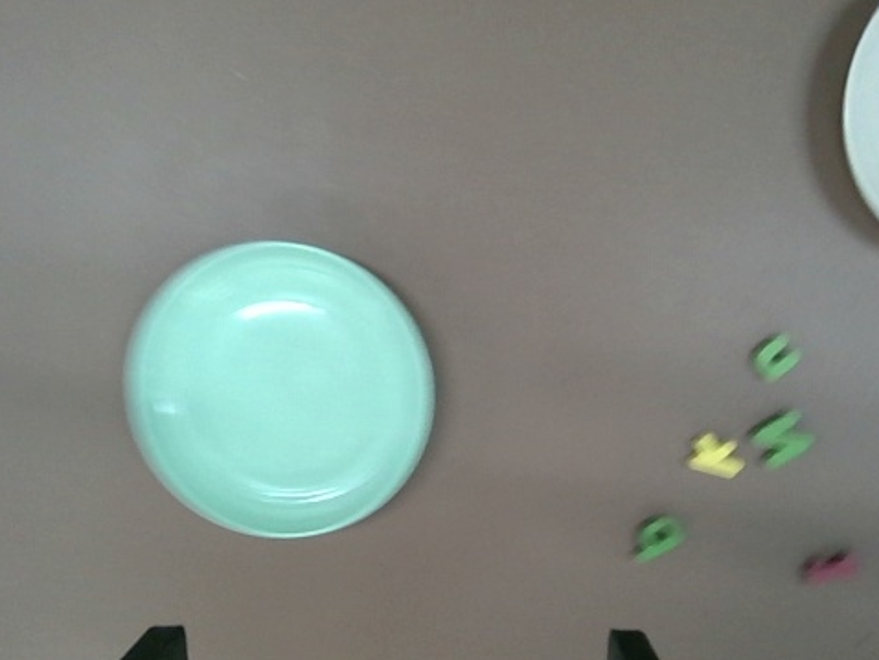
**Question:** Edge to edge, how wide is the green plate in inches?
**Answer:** Around 8.1 inches across.

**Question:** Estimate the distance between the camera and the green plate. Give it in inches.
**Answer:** 19.4 inches from the camera.

